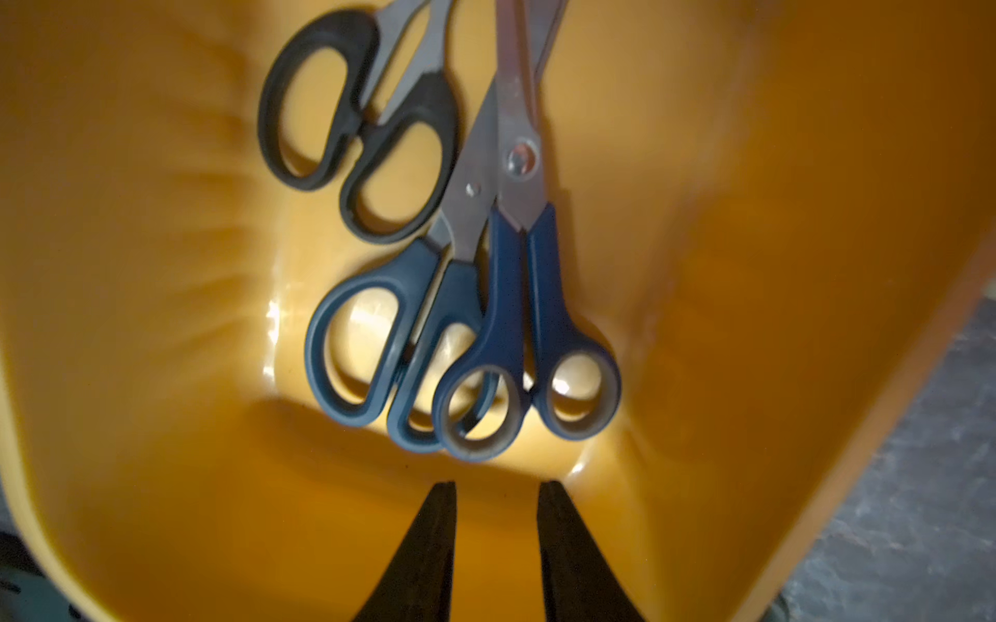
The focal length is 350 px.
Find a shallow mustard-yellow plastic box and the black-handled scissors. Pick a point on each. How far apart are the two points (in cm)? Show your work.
Shallow mustard-yellow plastic box: at (164, 392), depth ≈ 9.9 cm
Black-handled scissors: at (361, 35), depth ≈ 9.9 cm
Gap across the image ≈ 11.0 cm
Depth gap = 9.9 − 9.9 = 0.0 cm
Distance = √(gap across the image² + depth gap²) = √(11.0² + 0.0²) = 11.0 cm
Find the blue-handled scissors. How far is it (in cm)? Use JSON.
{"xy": [523, 212], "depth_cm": 10.6}
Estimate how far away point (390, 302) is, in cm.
12.7
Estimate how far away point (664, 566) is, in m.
0.10
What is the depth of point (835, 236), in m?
0.07
